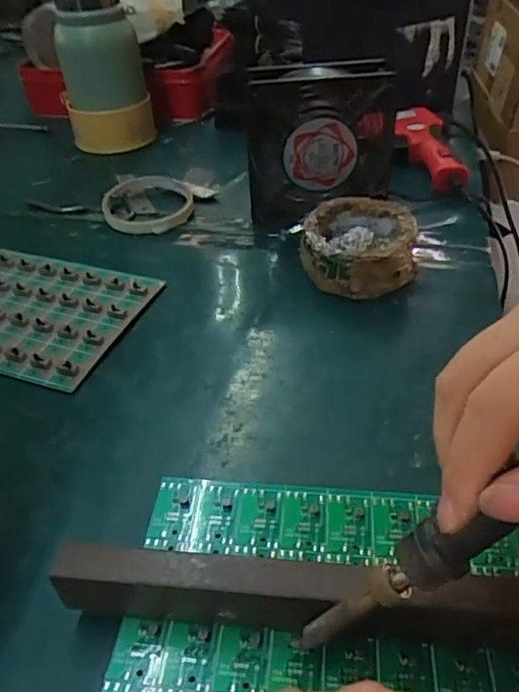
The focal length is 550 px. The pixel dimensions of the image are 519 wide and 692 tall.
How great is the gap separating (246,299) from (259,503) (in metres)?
0.178

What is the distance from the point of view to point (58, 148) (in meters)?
0.629

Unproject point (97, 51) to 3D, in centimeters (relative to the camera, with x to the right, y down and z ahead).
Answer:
(-17.0, -31.0, 57.9)

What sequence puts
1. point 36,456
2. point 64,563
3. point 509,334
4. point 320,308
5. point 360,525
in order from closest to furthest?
1. point 509,334
2. point 64,563
3. point 360,525
4. point 36,456
5. point 320,308

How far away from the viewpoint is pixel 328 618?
200 mm

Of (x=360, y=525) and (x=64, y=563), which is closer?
(x=64, y=563)

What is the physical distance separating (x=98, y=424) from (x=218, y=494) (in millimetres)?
96

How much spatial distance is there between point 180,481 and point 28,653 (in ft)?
0.316

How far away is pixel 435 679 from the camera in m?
0.209

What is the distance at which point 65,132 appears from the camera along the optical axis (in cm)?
67.5

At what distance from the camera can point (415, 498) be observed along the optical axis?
0.265 metres

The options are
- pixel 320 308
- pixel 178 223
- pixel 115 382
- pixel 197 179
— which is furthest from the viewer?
pixel 197 179

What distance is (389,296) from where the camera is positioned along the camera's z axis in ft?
1.319

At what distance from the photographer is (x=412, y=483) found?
0.946 feet

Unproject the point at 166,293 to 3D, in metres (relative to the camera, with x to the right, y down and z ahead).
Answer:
(-0.071, -0.040, 0.419)

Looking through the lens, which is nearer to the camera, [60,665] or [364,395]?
[60,665]

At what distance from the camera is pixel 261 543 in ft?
0.834

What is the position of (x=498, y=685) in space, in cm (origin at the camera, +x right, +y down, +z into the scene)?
(9.0, 12.8, 20.7)

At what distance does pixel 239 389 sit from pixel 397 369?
101 millimetres

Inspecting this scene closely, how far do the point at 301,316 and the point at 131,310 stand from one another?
0.123 meters

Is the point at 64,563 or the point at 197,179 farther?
the point at 197,179

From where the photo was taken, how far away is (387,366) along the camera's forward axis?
352mm

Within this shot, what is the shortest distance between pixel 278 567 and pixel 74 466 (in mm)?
143
